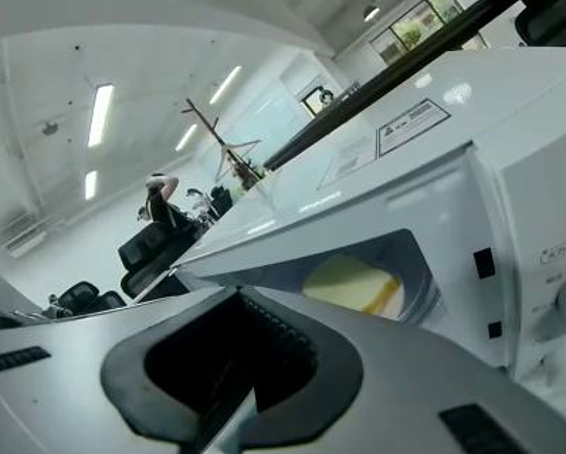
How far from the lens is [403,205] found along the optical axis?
0.104 metres

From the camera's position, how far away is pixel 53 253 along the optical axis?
297.5 centimetres

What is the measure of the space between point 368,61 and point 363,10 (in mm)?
1236

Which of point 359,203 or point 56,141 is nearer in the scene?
point 359,203

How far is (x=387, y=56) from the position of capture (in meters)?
4.013

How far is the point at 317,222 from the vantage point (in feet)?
0.436

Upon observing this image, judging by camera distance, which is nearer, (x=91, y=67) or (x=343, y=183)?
(x=343, y=183)

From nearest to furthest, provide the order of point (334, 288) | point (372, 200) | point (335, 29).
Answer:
1. point (372, 200)
2. point (334, 288)
3. point (335, 29)

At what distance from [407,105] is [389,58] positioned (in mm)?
6020

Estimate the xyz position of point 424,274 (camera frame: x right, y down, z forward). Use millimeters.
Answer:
(183, 67, 266)

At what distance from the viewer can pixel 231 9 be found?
47.09 inches

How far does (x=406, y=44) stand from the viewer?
12.246ft

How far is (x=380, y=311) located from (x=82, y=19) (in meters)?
1.497

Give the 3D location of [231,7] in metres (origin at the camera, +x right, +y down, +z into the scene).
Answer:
(-0.371, -1.861, 1.211)

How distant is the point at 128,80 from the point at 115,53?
0.593m

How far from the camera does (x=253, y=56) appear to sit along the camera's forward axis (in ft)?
12.677

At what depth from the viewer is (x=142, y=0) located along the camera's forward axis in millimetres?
594

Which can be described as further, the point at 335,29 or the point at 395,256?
the point at 335,29

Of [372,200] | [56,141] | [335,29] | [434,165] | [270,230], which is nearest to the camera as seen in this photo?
[434,165]

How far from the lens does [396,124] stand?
142 millimetres

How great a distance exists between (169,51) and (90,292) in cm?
360.8

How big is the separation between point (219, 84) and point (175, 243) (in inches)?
178.35

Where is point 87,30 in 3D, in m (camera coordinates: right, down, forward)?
(-2.271, -2.229, 1.190)
